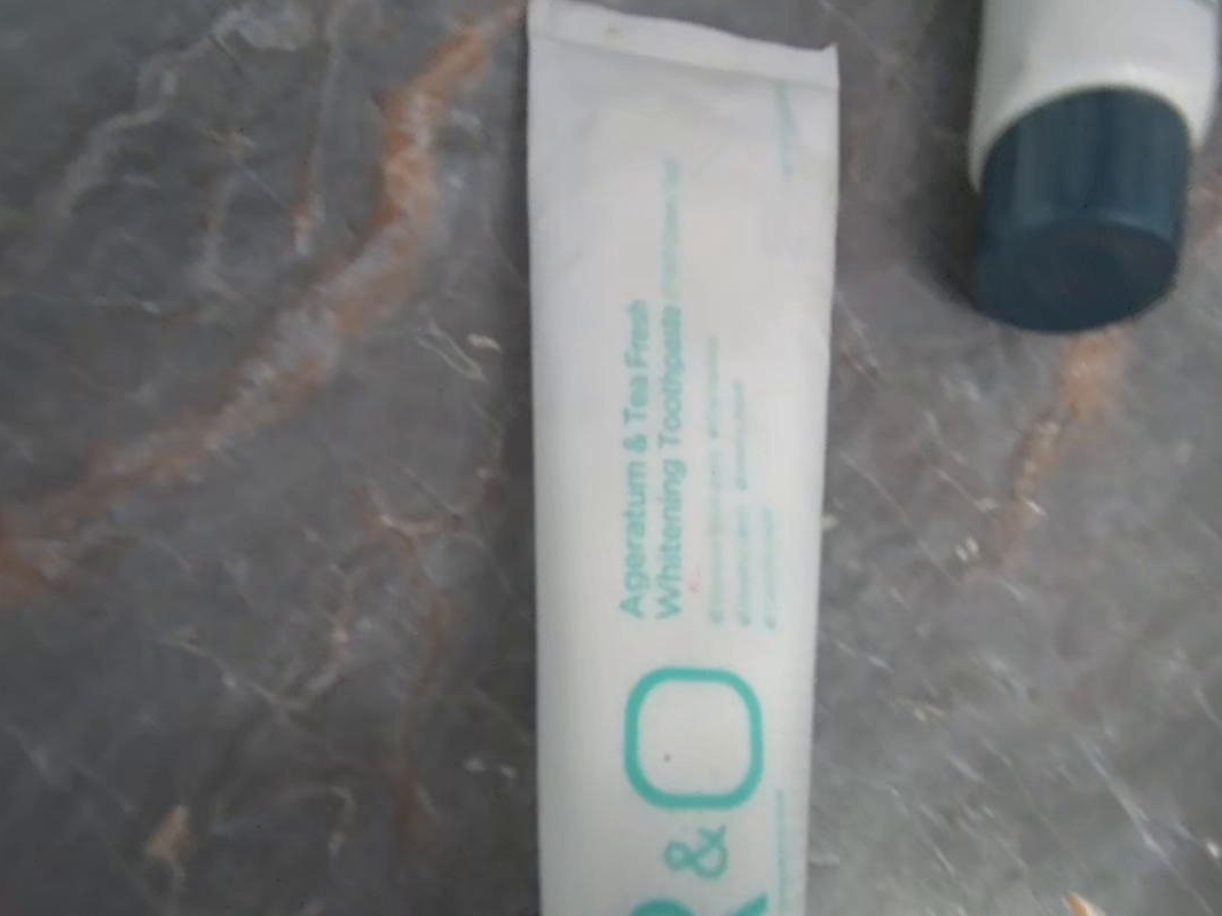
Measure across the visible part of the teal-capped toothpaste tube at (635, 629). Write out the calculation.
Actual size ≈ 3.2 cm
Opposite edges: (535, 629), (817, 629)
Apparent size = 817 − 535 = 282 px
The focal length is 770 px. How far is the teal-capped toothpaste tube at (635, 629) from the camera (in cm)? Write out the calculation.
Distance from the camera = focal length × actual size ÷ apparent size = 770 × 3.2 ÷ 282 = 8.7 cm
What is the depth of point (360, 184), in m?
0.111
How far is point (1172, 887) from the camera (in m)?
0.118
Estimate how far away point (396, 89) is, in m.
0.114
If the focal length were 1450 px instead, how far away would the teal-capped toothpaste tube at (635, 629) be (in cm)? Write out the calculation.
Distance from the camera = focal length × actual size ÷ apparent size = 1450 × 3.2 ÷ 282 = 16.5 cm
